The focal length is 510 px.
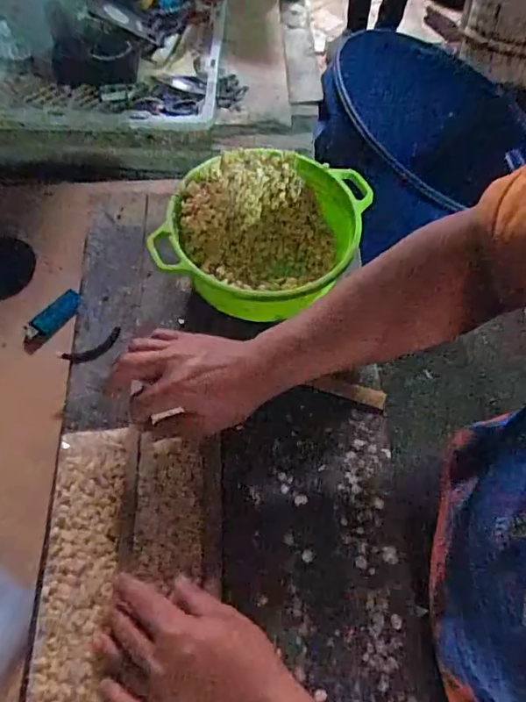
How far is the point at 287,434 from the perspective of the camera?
54.9 cm

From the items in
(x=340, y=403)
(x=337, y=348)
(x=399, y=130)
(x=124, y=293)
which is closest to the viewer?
(x=337, y=348)

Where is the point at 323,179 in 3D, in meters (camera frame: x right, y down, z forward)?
(0.072, -0.202, 0.608)

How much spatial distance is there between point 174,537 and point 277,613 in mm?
115

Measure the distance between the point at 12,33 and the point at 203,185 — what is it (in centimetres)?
46.8

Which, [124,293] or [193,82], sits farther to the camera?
[193,82]

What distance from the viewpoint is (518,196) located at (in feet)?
1.19

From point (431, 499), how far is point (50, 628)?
36.1 cm

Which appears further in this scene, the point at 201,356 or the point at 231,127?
the point at 231,127

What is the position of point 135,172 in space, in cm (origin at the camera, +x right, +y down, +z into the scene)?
(-20.1, -28.2, 81.3)

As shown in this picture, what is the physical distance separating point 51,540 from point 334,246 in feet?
1.44

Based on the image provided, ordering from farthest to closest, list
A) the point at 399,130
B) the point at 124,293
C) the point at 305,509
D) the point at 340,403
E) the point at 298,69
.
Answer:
the point at 399,130
the point at 298,69
the point at 124,293
the point at 340,403
the point at 305,509

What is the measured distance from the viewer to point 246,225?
2.072 ft

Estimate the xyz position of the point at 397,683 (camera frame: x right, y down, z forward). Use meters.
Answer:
(0.115, 0.283, 0.439)

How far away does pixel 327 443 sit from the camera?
0.54 meters

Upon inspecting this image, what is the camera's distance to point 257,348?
1.542ft

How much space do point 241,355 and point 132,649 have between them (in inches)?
9.67

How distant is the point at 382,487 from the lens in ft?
1.70

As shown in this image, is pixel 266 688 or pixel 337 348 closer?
pixel 266 688

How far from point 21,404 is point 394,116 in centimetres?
126.9

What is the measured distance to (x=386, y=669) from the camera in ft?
1.46

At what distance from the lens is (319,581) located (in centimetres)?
47.7

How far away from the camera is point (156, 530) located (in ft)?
1.53
